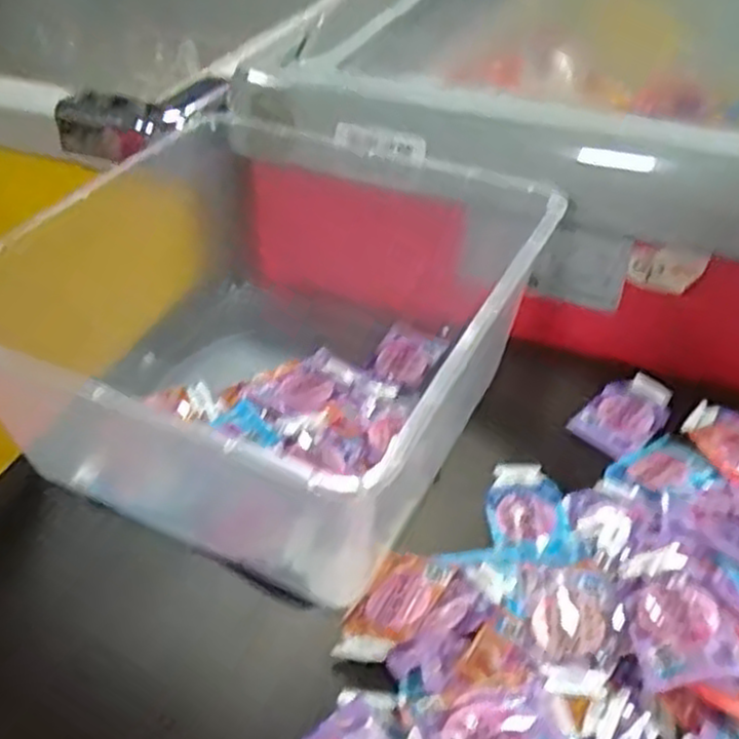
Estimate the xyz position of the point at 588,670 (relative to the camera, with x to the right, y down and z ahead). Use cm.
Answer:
(11.0, 15.1, 39.4)

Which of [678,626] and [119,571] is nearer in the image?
[678,626]

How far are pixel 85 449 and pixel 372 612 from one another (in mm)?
215

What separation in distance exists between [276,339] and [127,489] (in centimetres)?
19.8

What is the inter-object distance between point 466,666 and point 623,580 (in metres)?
0.099

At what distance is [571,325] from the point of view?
60.8cm

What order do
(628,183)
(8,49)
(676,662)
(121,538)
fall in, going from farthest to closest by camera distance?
(8,49) → (628,183) → (121,538) → (676,662)

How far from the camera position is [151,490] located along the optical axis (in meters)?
0.509

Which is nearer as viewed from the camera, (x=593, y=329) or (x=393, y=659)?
(x=393, y=659)

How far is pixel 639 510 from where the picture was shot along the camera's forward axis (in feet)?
1.582

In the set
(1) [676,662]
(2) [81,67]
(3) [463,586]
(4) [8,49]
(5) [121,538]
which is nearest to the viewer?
(1) [676,662]

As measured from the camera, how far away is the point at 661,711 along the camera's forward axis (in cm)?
38.1

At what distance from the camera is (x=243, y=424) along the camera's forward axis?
52.9 cm

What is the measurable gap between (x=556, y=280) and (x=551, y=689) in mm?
321

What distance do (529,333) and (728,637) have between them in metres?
0.288

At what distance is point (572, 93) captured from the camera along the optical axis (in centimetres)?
77.4

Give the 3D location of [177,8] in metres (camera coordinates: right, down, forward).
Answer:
(-0.454, -0.851, 1.848)

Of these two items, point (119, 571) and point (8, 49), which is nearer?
point (119, 571)

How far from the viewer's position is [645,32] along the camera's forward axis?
98.4cm

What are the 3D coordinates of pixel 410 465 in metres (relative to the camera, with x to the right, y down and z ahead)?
(0.023, 0.055, 0.448)

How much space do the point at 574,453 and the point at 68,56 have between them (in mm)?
1544

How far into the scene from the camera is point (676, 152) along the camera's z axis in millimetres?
582

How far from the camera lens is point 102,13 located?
1665 millimetres
